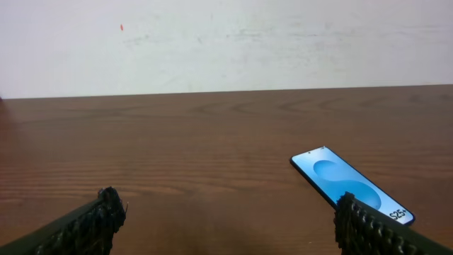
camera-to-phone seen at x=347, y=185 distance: 0.314 m
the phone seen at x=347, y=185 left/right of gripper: right
